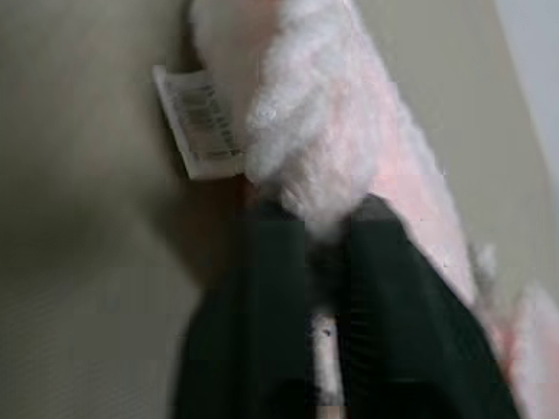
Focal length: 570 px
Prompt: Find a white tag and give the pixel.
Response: (202, 122)

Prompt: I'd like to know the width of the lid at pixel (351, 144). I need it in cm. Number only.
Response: No lid in view.

